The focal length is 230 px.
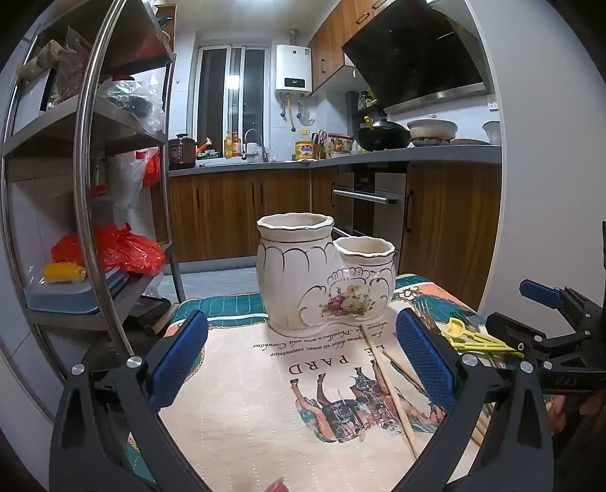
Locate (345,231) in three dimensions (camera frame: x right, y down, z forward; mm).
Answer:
(241, -91, 1224)

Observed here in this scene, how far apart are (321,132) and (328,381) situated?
2095 mm

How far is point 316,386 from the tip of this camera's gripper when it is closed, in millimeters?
108

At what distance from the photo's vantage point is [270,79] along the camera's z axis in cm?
186.1

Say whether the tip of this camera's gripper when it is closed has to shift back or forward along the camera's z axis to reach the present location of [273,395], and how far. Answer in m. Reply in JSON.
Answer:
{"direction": "forward", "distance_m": 0.046}

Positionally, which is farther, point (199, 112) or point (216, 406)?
point (199, 112)

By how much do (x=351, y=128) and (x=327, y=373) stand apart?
211.8cm

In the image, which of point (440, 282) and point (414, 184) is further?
point (414, 184)

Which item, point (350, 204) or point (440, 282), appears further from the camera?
point (350, 204)

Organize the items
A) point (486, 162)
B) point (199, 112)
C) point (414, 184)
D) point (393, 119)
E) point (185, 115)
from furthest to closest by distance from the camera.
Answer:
point (199, 112) > point (185, 115) > point (393, 119) > point (414, 184) > point (486, 162)

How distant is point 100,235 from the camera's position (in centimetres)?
45.0

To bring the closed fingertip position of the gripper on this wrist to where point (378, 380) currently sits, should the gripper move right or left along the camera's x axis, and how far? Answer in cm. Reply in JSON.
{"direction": "right", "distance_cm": 7.4}

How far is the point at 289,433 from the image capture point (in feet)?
0.45

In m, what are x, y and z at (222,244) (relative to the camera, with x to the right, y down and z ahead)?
(-0.575, -0.029, 1.657)

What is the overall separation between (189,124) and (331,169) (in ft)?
4.76

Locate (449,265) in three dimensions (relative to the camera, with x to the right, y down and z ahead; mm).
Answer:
(429, 48, 571)

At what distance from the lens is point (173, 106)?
1553 mm

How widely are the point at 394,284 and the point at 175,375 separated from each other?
0.26 metres

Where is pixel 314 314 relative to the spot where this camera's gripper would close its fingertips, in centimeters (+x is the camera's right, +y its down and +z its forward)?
(1.5, 3.7, 11.7)

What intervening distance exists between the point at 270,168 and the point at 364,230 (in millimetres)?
893

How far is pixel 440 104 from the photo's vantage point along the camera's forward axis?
98.5 centimetres

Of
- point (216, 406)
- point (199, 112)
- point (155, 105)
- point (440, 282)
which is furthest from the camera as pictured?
point (199, 112)

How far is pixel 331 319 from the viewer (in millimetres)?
274

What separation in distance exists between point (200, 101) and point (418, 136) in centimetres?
205.1

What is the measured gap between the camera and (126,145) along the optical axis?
610 mm

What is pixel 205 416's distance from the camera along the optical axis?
144mm

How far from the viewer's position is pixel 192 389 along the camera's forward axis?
17.1cm
